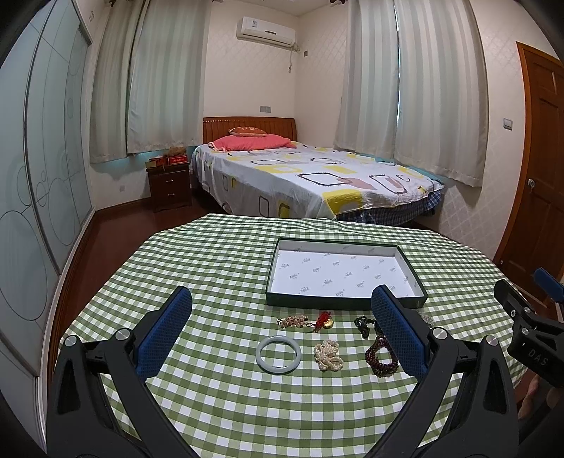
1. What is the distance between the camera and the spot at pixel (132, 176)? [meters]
2.037
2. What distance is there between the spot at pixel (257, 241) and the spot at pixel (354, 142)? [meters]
2.028
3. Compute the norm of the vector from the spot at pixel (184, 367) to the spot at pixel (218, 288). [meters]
0.196
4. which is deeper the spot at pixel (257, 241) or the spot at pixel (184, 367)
spot at pixel (257, 241)
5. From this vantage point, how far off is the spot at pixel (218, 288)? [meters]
0.432
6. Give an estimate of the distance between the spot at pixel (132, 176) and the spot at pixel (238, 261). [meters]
2.329
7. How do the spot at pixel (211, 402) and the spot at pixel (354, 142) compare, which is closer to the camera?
spot at pixel (211, 402)
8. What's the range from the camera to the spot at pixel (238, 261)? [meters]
0.523
